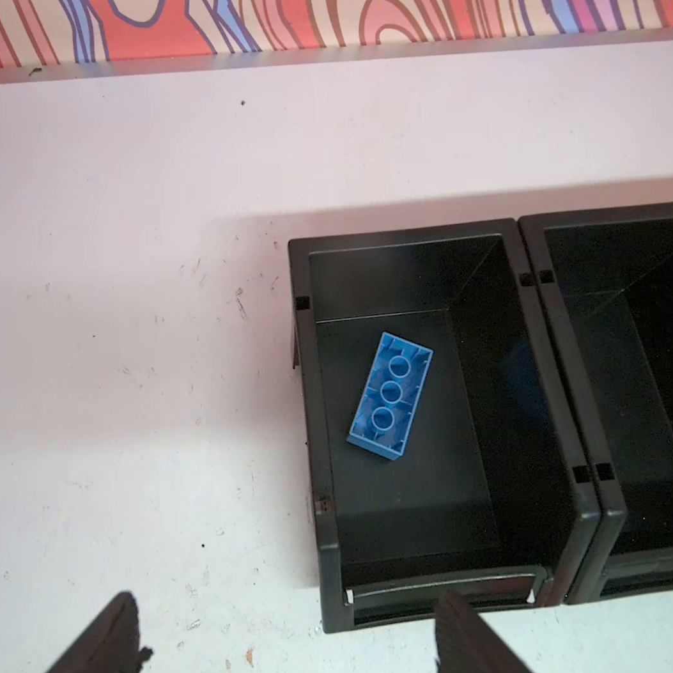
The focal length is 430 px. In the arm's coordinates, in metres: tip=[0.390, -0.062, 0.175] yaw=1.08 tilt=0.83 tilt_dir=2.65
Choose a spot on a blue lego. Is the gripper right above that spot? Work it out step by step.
Blue lego: pixel (404, 360)
Where the gripper would land: (283, 579)
Error right in the picture ~ 0.073 m
Error up in the picture ~ 0.114 m
Picture right, in the arm's axes = (cos(yaw), sin(yaw)) = (cos(1.08), sin(1.08)) = (0.471, 0.882)
Picture up, in the arm's axes = (-sin(yaw), cos(yaw)) = (-0.882, 0.471)
Move = error right * picture right + error up * picture up = 0.073 * (0.471, 0.882) + 0.114 * (-0.882, 0.471) = (-0.066, 0.118) m
Target = tip + move = (0.390, -0.062) + (-0.066, 0.118) = (0.324, 0.056) m
Length of the move = sqrt((-0.066)**2 + 0.118**2) = 0.135 m
Lined up (within 0.02 m)? 0.135 >= 0.02, so no
